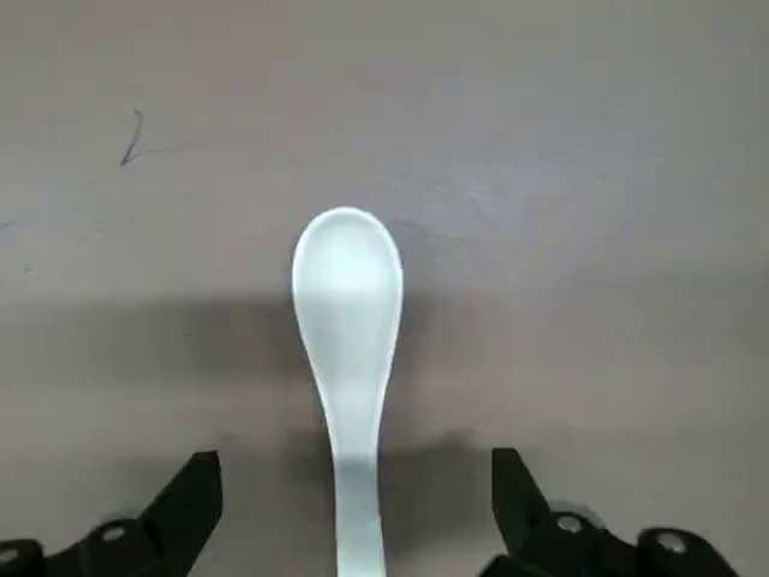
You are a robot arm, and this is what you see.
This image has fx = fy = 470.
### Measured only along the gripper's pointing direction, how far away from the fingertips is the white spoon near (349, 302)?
0.6 centimetres

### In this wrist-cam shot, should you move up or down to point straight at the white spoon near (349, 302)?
up

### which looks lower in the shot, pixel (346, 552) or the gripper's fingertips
pixel (346, 552)

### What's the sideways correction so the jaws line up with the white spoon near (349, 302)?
left by 0.4 centimetres

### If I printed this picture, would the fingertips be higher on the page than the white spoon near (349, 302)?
no

